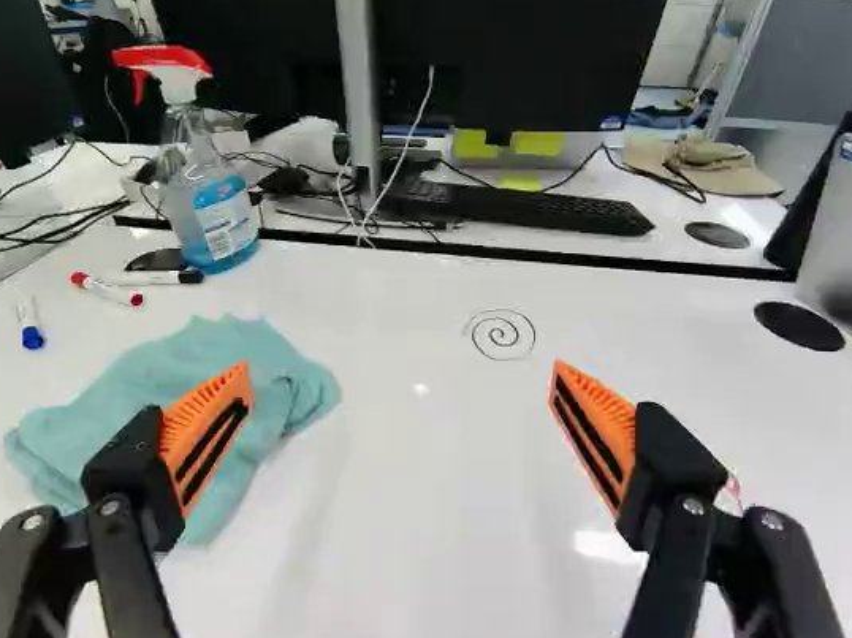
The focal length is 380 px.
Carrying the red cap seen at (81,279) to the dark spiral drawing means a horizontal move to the right in the frame.
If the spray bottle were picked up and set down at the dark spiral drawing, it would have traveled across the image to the right.
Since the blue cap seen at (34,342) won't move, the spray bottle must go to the left in the image to meet it.
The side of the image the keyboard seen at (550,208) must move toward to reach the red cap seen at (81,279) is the left.
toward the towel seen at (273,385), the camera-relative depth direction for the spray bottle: closer
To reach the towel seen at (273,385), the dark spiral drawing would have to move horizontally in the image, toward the left.
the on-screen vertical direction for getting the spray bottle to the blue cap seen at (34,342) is down
